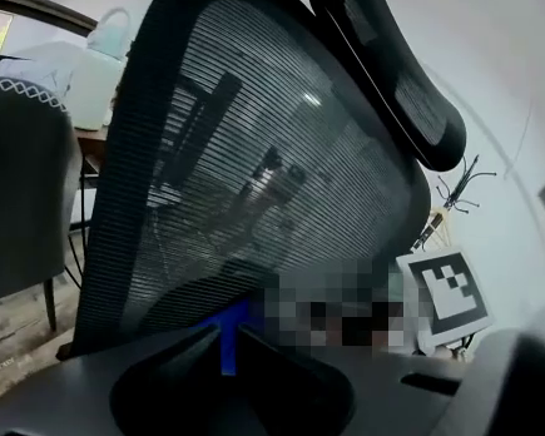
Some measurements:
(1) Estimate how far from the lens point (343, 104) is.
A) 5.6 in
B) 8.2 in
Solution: B)
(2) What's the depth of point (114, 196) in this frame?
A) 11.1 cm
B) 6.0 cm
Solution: A)
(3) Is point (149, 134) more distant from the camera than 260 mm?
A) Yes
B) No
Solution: B)
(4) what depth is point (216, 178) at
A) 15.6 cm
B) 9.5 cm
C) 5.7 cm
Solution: A)
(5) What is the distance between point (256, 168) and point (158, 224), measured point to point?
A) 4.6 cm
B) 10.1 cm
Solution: B)
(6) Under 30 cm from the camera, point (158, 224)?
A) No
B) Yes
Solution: B)
